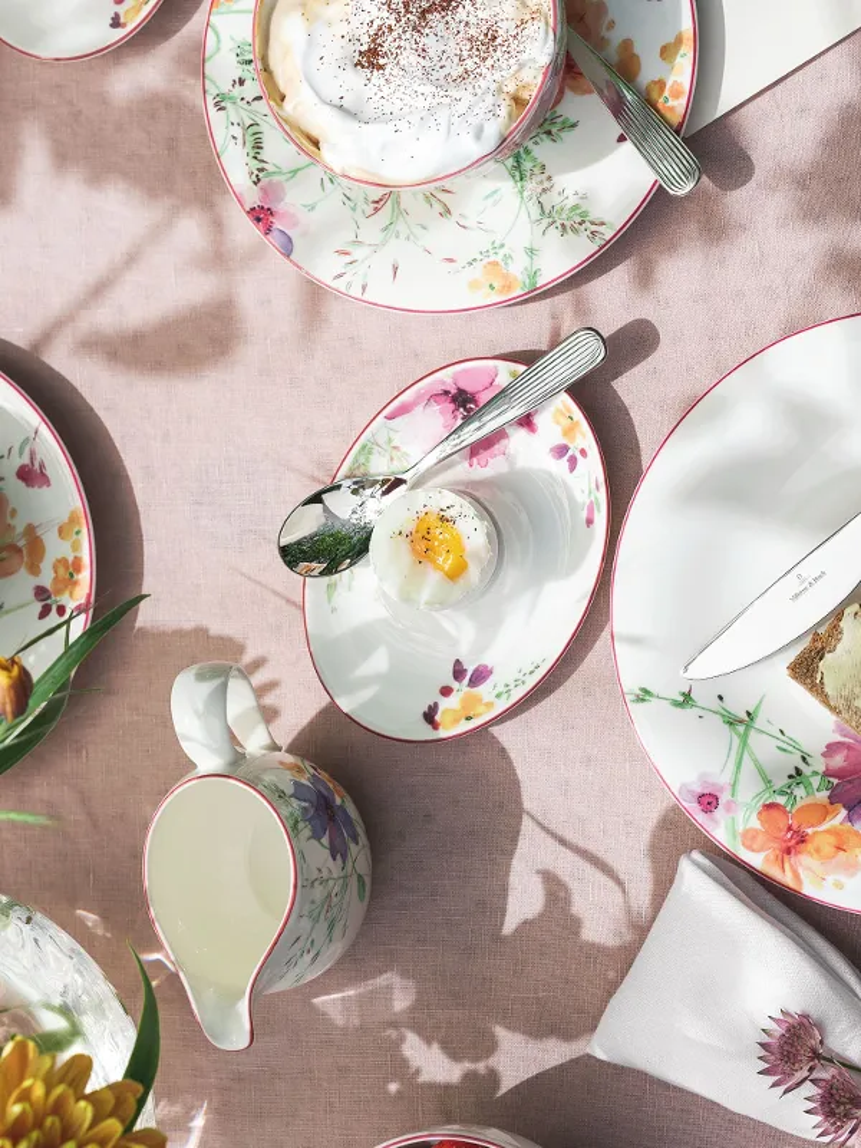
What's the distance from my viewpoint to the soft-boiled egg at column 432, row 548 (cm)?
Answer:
55.7 centimeters
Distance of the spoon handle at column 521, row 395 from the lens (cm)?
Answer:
54.8 centimeters
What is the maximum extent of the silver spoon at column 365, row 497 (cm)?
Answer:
13.8 centimeters
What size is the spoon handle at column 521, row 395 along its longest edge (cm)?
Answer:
8.4 centimeters
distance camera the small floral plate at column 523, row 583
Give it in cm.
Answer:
55.9 centimeters
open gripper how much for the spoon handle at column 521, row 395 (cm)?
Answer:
1.2 centimeters
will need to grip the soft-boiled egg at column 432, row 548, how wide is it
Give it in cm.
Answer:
4.4 centimeters
